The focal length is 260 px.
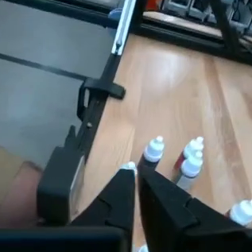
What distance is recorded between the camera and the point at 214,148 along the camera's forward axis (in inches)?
13.25

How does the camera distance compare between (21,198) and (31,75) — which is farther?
(31,75)

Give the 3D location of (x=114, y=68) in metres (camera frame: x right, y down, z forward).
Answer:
(-0.020, -0.094, 0.427)

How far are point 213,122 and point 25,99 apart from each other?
1.457m

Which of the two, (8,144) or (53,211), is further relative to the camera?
(8,144)

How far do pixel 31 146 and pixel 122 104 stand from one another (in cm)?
110.7

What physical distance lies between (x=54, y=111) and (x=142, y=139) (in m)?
1.352

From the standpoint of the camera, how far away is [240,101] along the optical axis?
441 millimetres

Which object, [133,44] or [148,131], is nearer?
[148,131]

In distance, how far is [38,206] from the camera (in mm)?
192

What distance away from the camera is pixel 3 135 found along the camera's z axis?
1347 millimetres

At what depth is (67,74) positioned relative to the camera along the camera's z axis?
6.263 feet

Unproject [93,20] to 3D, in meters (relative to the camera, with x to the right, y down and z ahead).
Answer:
(-0.070, -0.223, 0.544)

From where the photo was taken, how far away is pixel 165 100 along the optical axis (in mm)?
392

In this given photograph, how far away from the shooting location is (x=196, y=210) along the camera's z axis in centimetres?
6.8

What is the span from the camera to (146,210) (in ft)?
0.294

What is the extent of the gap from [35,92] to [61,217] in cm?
160.3
